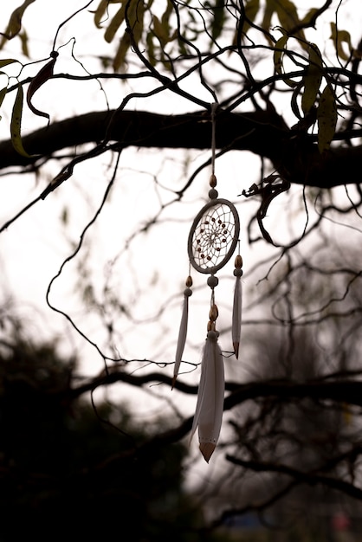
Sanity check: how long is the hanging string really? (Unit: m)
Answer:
0.10
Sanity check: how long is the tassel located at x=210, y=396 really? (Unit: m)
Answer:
0.18
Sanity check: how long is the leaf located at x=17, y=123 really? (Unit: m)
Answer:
0.09
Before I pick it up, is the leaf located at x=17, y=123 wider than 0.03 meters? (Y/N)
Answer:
N
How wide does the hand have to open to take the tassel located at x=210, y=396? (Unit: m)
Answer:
0.03
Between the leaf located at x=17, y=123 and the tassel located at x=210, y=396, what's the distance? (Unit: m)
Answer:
0.41
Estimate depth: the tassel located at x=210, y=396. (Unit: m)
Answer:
1.16
